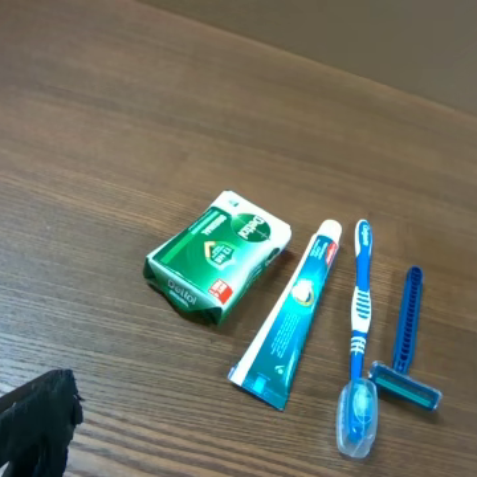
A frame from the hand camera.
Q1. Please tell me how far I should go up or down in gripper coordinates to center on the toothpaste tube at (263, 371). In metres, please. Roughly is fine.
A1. down by 0.10

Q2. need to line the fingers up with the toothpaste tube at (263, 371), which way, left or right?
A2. left

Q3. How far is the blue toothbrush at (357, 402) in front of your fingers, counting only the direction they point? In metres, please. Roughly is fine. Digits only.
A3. 0.10

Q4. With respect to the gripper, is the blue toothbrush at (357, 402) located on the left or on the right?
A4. right

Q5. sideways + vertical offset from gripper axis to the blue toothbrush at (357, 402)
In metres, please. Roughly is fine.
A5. right by 0.04, down by 0.11

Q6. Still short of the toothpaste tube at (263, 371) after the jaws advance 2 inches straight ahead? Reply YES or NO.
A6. YES

